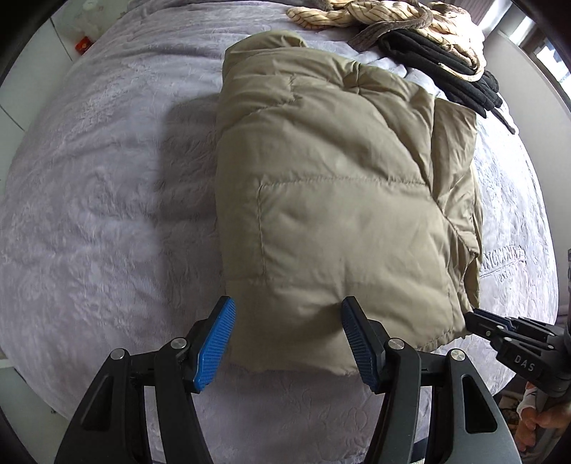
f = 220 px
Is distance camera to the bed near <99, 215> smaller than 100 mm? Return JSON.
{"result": false}
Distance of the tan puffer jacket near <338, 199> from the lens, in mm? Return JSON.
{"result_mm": 117}
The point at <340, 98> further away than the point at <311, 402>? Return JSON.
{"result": false}
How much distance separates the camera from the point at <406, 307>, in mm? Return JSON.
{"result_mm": 109}
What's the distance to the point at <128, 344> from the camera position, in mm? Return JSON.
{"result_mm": 194}
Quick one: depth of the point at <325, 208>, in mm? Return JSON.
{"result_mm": 115}
